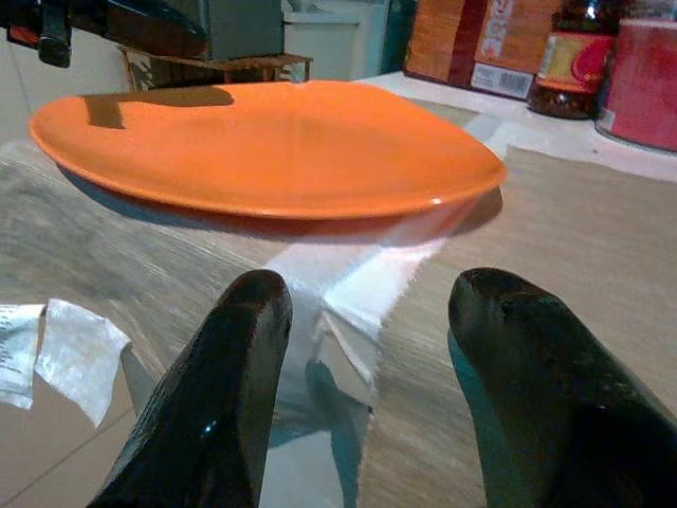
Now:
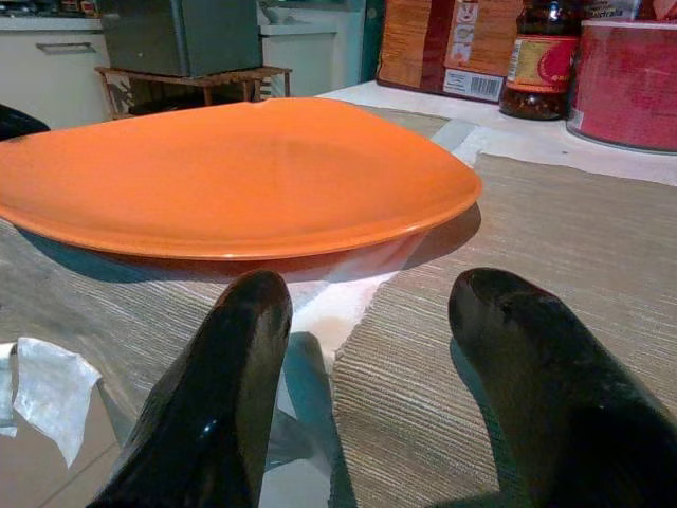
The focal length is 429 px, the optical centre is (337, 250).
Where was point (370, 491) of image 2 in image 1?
[403, 456]
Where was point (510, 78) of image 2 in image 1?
[541, 76]
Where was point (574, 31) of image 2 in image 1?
[611, 30]
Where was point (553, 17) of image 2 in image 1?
[591, 15]
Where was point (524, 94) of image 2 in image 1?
[554, 92]
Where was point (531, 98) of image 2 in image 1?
[561, 97]
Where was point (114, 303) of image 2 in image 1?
[157, 265]
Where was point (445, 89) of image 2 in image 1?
[473, 83]
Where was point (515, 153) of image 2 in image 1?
[544, 149]
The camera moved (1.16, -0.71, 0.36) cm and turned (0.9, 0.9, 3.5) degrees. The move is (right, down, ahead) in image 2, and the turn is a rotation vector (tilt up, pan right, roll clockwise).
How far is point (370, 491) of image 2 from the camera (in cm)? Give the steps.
Same point in image 1: (403, 456)
Lens distortion: small
Corrected for the turn = (403, 456) rotated by (-0.9, -0.9, -3.5) degrees = (409, 460)
Parallax in x = 409 − 370 = 39 px
Pixels from centre = 409 − 337 = 72 px
Depth = (focal length × move right − pixels from centre × move ahead) ÷ parallax = (429 × 1.16 − 72 × 0.36) ÷ 39 = (497.64 − 25.92) ÷ 39 = 471.72 ÷ 39 = 12.1 cm
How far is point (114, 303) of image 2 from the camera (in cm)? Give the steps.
Same point in image 1: (157, 265)
Lens distortion: small
Corrected for the turn = (157, 265) rotated by (-0.9, -0.9, -3.5) degrees = (150, 283)
Parallax in x = 150 − 114 = 36 px
Pixels from centre = 150 − 337 = -187 px
Depth = (focal length × move right − pixels from centre × move ahead) ÷ parallax = (429 × 1.16 − (-187) × 0.36) ÷ 36 = (497.64 − (-67.32)) ÷ 36 = 564.96 ÷ 36 = 15.7 cm
